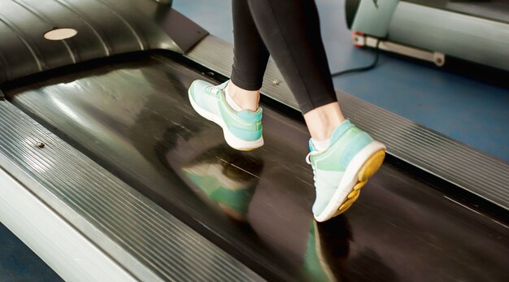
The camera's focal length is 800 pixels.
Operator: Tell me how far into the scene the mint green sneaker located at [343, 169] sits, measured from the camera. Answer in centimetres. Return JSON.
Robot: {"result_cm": 191.2}
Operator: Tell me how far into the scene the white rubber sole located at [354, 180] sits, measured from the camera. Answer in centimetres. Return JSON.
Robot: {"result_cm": 189.9}
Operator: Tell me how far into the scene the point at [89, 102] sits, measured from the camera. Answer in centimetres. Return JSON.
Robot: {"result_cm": 267.0}
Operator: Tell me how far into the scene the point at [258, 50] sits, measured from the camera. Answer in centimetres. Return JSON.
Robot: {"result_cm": 213.3}
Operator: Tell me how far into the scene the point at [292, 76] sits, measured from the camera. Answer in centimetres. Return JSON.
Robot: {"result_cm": 181.6}
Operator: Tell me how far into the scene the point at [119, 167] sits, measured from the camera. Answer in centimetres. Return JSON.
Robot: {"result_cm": 234.3}
